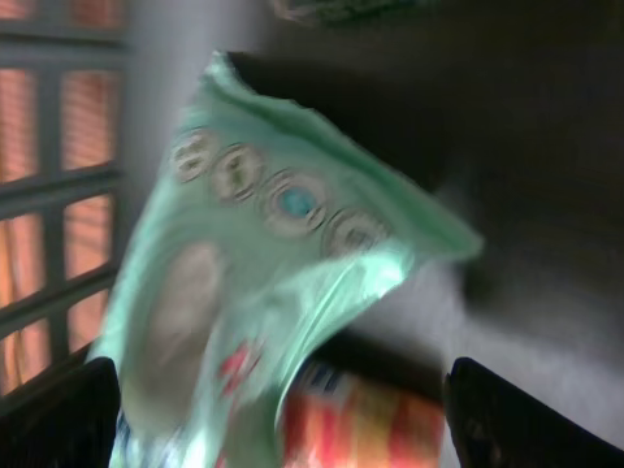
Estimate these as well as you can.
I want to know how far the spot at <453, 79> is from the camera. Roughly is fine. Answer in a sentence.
In camera coordinates, the spot at <453, 79> has a depth of 97mm.
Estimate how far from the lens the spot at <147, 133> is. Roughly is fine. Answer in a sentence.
Looking through the camera, the spot at <147, 133> is about 122mm away.
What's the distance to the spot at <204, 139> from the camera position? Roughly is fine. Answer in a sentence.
The range from the camera to the spot at <204, 139> is 98mm.
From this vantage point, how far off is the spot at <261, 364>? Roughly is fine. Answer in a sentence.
The distance from the camera to the spot at <261, 364> is 97mm.
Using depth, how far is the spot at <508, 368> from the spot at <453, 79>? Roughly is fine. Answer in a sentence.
The 3D distance between the spot at <508, 368> and the spot at <453, 79> comes to 76mm.
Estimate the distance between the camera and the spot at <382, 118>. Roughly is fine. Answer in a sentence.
The range from the camera to the spot at <382, 118> is 105mm.
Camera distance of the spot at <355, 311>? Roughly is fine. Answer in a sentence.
The spot at <355, 311> sits 100mm from the camera.
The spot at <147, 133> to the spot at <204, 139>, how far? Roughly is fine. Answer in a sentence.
As the crow flies, the spot at <147, 133> to the spot at <204, 139> is 34mm.
